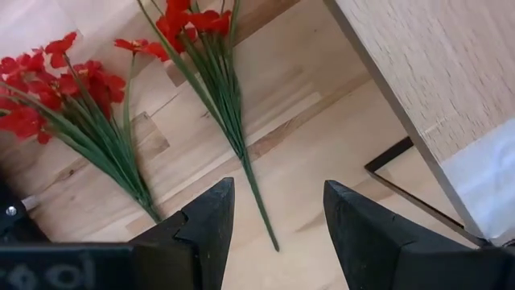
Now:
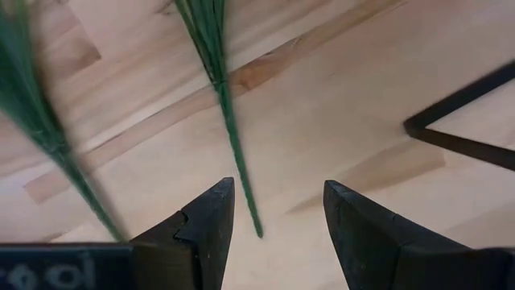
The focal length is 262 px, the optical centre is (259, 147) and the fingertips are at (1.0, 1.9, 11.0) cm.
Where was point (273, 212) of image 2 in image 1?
[285, 231]
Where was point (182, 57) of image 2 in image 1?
[217, 140]
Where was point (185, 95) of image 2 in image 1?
[221, 163]
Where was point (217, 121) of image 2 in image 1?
[242, 177]
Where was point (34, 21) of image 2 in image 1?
[132, 129]
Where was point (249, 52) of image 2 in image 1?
[257, 134]
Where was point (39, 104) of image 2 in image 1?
[137, 175]
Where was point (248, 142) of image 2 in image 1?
[263, 188]
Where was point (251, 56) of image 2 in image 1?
[259, 136]
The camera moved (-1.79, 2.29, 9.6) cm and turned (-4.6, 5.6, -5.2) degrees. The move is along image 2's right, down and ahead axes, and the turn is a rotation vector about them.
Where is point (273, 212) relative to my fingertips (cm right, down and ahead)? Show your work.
Match in image 1: (285, 231)
Lens distortion: small
With the camera's turn undone = (285, 231) rotated by (4.6, -5.6, 5.2) degrees = (252, 209)
Disparity in x = 252 − 273 = -21 px
Pixels from centre = 252 − 259 = -7 px
Depth = (focal length × move right − pixels from centre × move ahead) ÷ disparity = (262 × (-1.79) − (-7) × 9.6) ÷ (-21) = (-468.98 − (-67.2)) ÷ (-21) = -401.78 ÷ (-21) = 19.1 cm
Right of the camera = (x − centre x) × depth ÷ focal length = (273 − 259) × 19.1 ÷ 262 = 1.0 cm
Down from the camera = (y − centre y) × depth ÷ focal length = (212 − 147) × 19.1 ÷ 262 = 4.7 cm
Offset = (right, down, depth) − fingertips = (1.0, 4.7, 19.1) − (1.0, 1.9, 11.0) = (0.0, 2.8, 8.1) cm
Between the fingers? no
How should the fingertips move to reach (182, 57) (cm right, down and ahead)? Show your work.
Match in image 1: (217, 140)
Lens distortion: small
With the camera's turn undone = (217, 140) rotated by (4.6, -5.6, 5.2) degrees = (192, 113)
Disparity in y = 113 − 57 = 56 px
Pixels from centre = 113 − 147 = -34 px
Depth = (focal length × move down − pixels from centre × move ahead) ÷ disparity = (262 × 2.29 − (-34) × 9.6) ÷ 56 = (599.98 − (-326.4)) ÷ 56 = 926.38 ÷ 56 = 16.5 cm
Right of the camera = (x − centre x) × depth ÷ focal length = (182 − 259) × 16.5 ÷ 262 = -4.8 cm
Down from the camera = (y − centre y) × depth ÷ focal length = (57 − 147) × 16.5 ÷ 262 = -5.7 cm
Offset = (right, down, depth) − fingertips = (-4.8, -5.7, 16.5) − (1.0, 1.9, 11.0) = (-5.8, -7.6, 5.5) cm
Between the fingers? no
